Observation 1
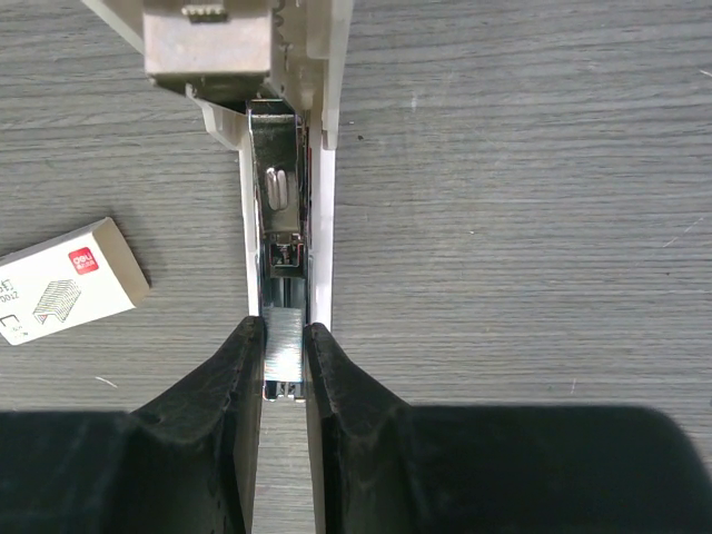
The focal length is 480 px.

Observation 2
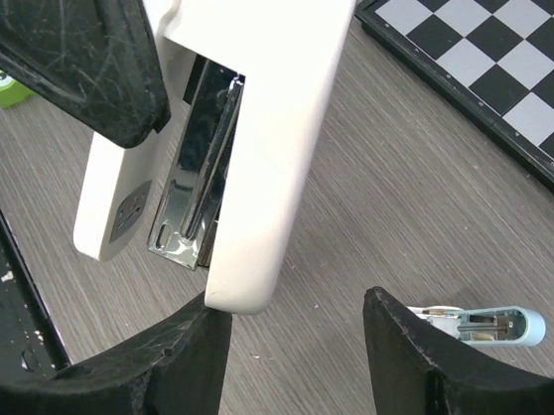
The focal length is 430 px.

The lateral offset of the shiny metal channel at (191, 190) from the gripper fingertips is 0.9 inches left.
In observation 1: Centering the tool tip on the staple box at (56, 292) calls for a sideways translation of 3.1 inches left.
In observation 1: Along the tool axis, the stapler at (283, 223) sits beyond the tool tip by 0.5 inches.
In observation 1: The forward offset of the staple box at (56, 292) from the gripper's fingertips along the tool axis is 0.8 inches.
